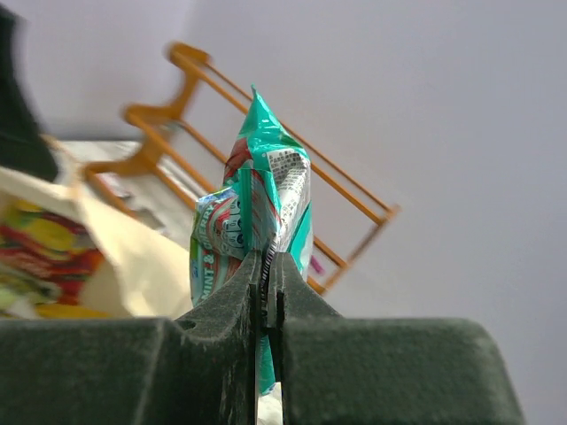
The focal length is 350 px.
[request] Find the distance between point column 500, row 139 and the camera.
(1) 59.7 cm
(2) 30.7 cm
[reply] (1)
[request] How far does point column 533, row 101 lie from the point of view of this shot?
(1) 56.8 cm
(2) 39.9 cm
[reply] (1)
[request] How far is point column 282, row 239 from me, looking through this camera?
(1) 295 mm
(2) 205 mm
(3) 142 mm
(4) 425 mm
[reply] (3)
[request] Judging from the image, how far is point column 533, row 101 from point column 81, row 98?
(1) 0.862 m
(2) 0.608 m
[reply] (1)
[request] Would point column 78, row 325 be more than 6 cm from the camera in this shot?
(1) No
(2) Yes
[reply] (1)
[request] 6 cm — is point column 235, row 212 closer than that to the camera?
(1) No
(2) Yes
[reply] (1)
